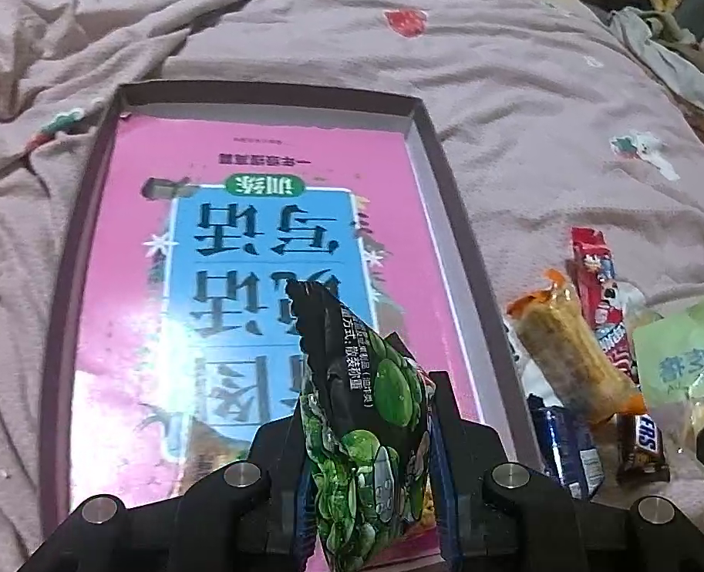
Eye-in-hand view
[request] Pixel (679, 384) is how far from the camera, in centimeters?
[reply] roughly 14.4 centimeters
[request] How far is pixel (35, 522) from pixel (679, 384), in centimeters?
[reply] roughly 28.0 centimeters
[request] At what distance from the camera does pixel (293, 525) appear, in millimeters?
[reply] roughly 72 millimeters
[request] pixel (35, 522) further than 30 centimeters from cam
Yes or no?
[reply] no
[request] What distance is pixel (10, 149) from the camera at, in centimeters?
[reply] roughly 25.0 centimeters
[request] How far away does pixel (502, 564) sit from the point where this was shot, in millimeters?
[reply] roughly 67 millimeters
